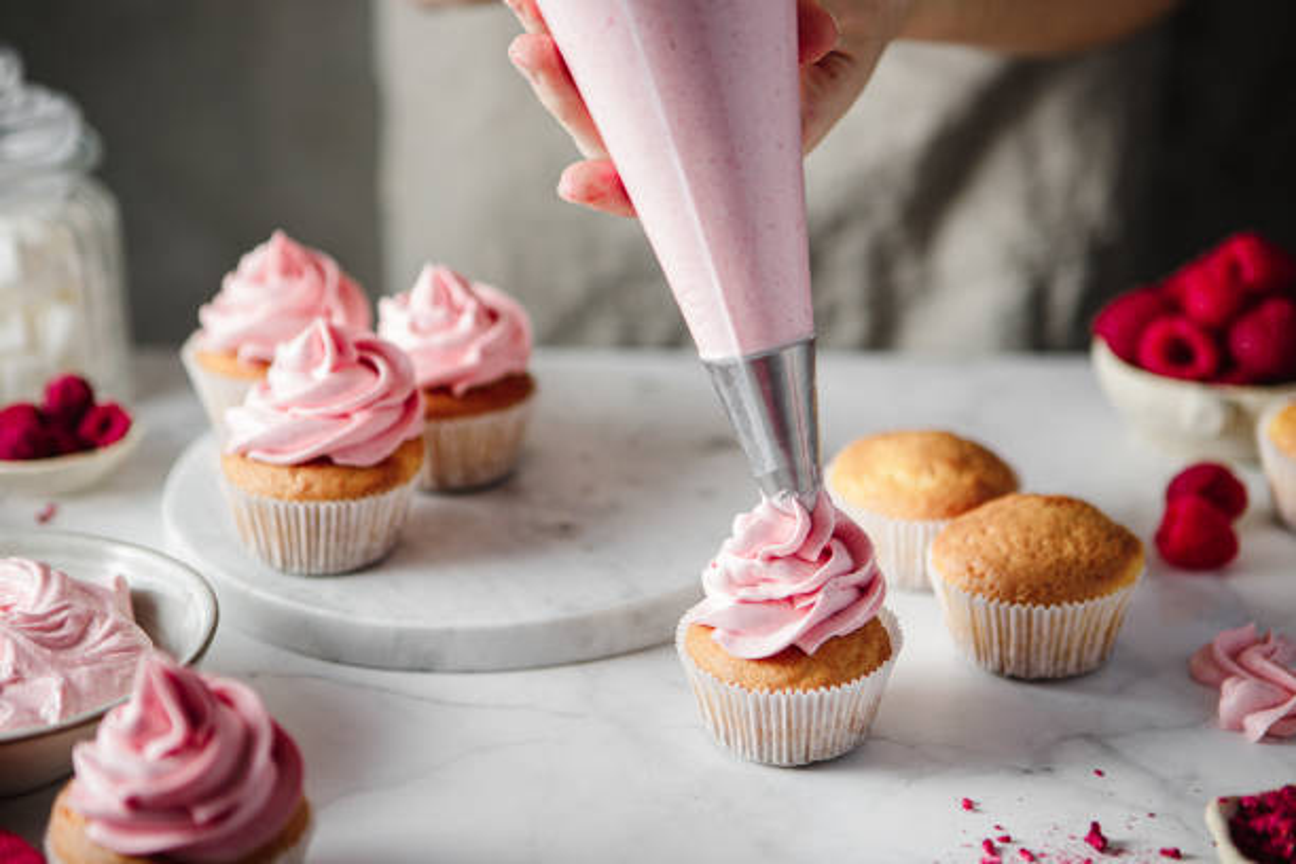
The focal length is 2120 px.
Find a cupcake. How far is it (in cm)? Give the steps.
Position in the image: (790, 636)
Endpoints: (778, 763), (801, 505)
Apparent size = √((801 − 778)² + (763 − 505)²) = 259 px
True size ≈ 7.4 cm
Distance from the camera = focal length × true size / apparent size = 2120 × 7.4 / 259 = 60.6 cm
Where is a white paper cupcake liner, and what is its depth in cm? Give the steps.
Position in the image: (790, 710)
Endpoints: (702, 714), (879, 704)
Apparent size = √((879 − 702)² + (714 − 704)²) = 177 px
True size ≈ 5.1 cm
Distance from the camera = focal length × true size / apparent size = 2120 × 5.1 / 177 = 61.1 cm
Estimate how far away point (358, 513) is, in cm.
69.8
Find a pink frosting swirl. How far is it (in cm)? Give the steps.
Position in the image: (329, 401)
Endpoints: (227, 426), (414, 382)
Apparent size = √((414 − 227)² + (426 − 382)²) = 192 px
True size ≈ 6.4 cm
Distance from the camera = focal length × true size / apparent size = 2120 × 6.4 / 192 = 70.7 cm
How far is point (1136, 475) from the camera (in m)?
0.791
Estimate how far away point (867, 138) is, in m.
1.017
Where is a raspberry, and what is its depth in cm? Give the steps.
Position in the image: (1178, 350)
Endpoints: (1140, 337), (1218, 363)
Apparent size = √((1218 − 1140)² + (363 − 337)²) = 82 px
True size ≈ 3.0 cm
Distance from the camera = focal length × true size / apparent size = 2120 × 3.0 / 82 = 77.6 cm
